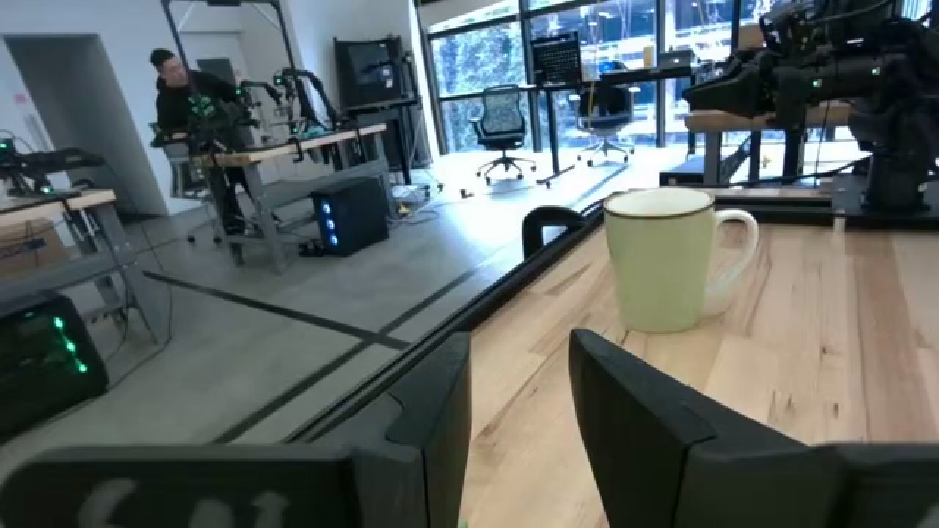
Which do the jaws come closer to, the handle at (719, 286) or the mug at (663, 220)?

The mug.

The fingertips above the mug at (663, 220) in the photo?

No.

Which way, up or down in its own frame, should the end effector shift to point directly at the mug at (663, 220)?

Down.

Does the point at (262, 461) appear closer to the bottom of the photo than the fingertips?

Yes.

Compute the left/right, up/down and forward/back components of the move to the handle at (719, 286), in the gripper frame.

Right 23.7 cm, down 12.5 cm, forward 35.0 cm.

